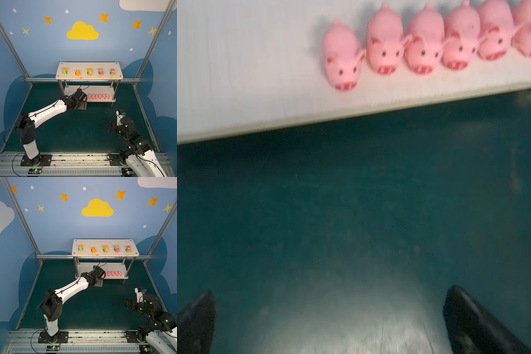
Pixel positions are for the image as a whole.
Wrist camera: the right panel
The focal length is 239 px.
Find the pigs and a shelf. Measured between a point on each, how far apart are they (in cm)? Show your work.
Pigs: at (459, 37), depth ≈ 20.0 cm
Shelf: at (213, 37), depth ≈ 20.7 cm
Gap across the image ≈ 20.9 cm
Depth gap = 20.7 − 20.0 = 0.7 cm
Distance = √(gap across the image² + depth gap²) = √(20.9² + 0.7²) = 20.9 cm
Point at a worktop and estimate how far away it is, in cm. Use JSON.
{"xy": [325, 215], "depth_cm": 25.1}
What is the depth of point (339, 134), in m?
0.266
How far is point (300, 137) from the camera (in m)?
0.263
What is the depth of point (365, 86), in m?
0.209
